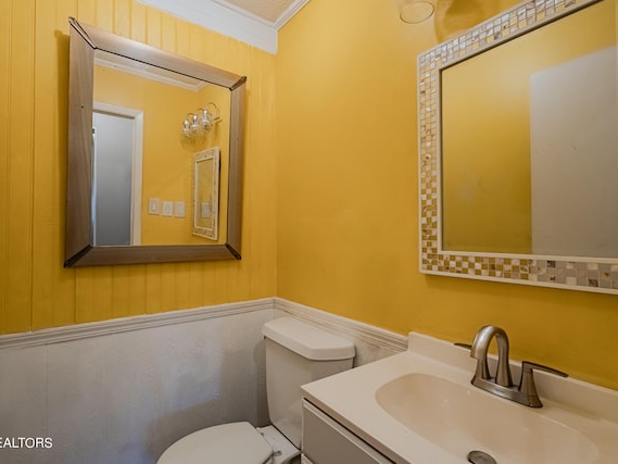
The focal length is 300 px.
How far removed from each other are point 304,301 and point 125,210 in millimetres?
858

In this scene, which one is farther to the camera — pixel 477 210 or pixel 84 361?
pixel 84 361

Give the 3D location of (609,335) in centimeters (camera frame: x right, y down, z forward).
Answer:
(63, 22, 65)

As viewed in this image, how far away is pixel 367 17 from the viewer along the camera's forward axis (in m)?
1.15

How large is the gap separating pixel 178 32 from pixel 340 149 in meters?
0.90

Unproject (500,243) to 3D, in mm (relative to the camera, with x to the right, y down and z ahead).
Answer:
(506, 32, 813)

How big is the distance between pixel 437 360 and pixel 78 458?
132 cm

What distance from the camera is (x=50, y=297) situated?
3.44 ft

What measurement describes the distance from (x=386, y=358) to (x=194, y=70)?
1412mm

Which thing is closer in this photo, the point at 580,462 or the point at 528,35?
the point at 580,462

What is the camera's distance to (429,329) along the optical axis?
95 centimetres

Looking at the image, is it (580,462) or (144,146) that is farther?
(144,146)

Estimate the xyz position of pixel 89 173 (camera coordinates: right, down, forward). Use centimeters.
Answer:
(-81, -22, 109)

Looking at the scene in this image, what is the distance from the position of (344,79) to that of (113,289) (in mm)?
1254

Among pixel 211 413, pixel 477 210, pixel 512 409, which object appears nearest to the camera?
pixel 512 409

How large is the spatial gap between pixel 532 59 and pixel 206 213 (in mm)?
1260

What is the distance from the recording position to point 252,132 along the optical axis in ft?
5.08

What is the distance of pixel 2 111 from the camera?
3.19 feet

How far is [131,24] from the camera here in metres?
1.21

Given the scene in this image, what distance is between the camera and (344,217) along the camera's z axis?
1231 millimetres

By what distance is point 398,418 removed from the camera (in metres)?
0.75

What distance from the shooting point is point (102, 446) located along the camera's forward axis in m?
1.13

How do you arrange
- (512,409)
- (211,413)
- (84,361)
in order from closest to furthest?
(512,409) < (84,361) < (211,413)
